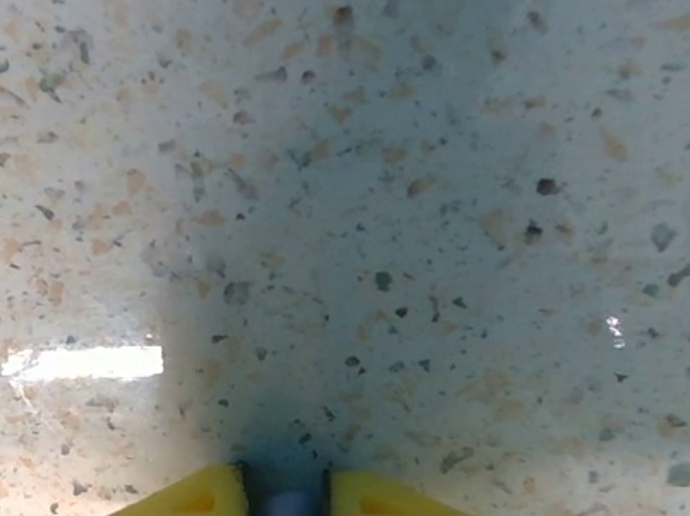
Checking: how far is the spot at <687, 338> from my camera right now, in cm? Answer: about 8.3 cm
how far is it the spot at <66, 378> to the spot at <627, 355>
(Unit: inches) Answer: about 2.8 in
